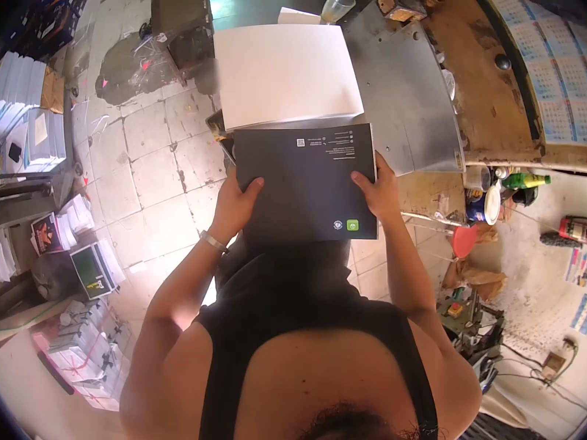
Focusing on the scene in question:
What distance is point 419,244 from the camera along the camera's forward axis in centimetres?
151.4

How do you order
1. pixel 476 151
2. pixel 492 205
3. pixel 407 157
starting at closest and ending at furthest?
pixel 476 151
pixel 492 205
pixel 407 157

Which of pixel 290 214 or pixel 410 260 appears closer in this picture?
pixel 410 260

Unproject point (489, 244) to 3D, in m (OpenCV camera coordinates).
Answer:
(1.461, 0.183, 1.217)

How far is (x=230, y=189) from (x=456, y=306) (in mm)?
1348

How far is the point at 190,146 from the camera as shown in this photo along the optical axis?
3.536 feet

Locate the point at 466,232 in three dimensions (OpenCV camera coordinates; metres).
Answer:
(1.116, 0.084, 1.157)

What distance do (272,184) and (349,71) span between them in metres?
0.313

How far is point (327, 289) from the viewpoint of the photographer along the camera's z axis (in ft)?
1.583

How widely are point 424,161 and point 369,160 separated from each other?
21.4cm

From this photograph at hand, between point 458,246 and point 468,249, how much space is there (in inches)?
5.81

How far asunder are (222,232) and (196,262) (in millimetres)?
70

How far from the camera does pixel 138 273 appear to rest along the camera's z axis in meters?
1.028

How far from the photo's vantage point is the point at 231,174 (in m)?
0.414

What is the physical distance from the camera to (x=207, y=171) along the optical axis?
3.722 feet

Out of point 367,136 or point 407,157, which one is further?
point 407,157

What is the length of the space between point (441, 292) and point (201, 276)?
2.006 meters

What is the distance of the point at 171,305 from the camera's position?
32.5cm

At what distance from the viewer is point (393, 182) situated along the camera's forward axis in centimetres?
40.7

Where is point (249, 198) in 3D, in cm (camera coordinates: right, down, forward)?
(-7.9, -4.0, 40.5)

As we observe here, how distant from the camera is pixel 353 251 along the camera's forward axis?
1.431 meters

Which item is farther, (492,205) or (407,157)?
(407,157)

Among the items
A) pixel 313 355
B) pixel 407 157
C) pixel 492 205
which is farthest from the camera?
pixel 407 157
